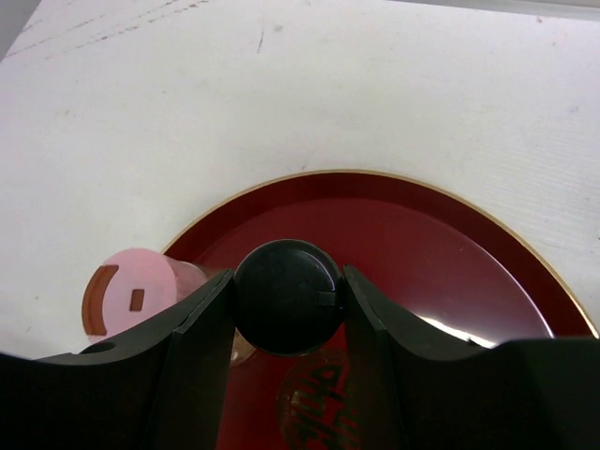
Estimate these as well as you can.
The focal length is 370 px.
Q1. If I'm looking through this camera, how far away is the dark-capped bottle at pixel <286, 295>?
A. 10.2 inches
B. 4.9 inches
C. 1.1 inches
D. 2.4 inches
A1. B

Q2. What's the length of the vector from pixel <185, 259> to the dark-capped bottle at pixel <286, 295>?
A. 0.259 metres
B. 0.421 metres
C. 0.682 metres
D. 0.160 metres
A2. D

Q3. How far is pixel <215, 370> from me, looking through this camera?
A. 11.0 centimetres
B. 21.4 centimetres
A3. A

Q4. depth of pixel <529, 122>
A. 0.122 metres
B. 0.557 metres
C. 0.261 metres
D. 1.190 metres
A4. C

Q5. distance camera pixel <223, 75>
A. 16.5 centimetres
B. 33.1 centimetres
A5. B

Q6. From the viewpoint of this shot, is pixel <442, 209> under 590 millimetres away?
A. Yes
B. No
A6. A

